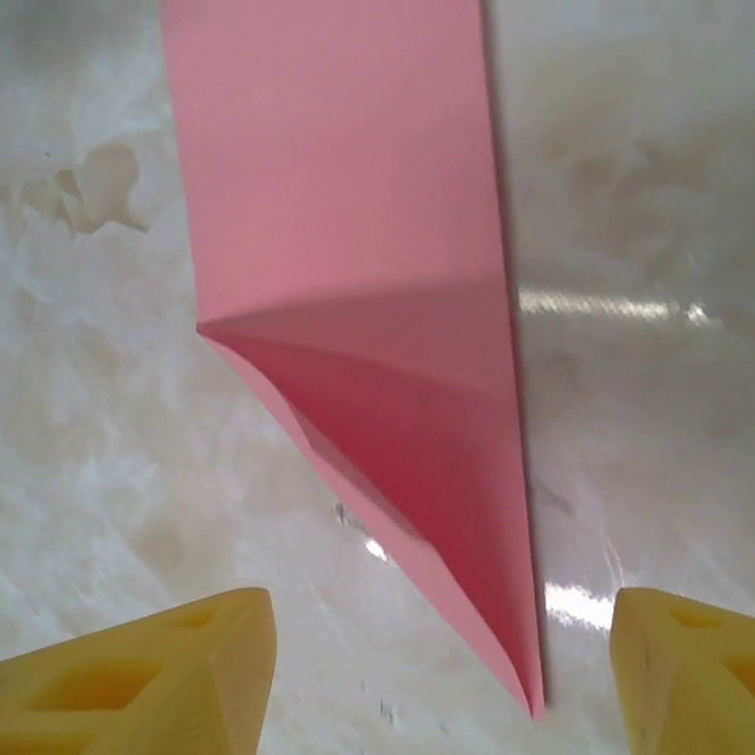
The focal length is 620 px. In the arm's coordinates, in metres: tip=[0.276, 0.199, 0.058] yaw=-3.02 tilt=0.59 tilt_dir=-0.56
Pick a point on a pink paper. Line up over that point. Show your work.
Pink paper: pixel (334, 117)
Spot straight below the gripper: (544, 525)
Offset right in the picture ≈ -0.052 m
Offset up in the picture ≈ 0.094 m
Picture right, in the arm's axes = (cos(yaw), sin(yaw)) = (cos(-3.02), sin(-3.02)) = (-0.993, -0.121)
Picture up, in the arm's axes = (-sin(yaw), cos(yaw)) = (0.121, -0.993)
Move = offset right × picture right + offset up × picture up = -0.052 × (-0.993, -0.121) + 0.094 × (0.121, -0.993) = (0.063, -0.087) m
New position = tip + move = (0.276, 0.199) + (0.063, -0.087) = (0.339, 0.112) m
Distance to move = √(0.063² + (-0.087)²) = 0.107 m
Already lined up (within 0.02 m)? 0.107 ≥ 0.02, so no
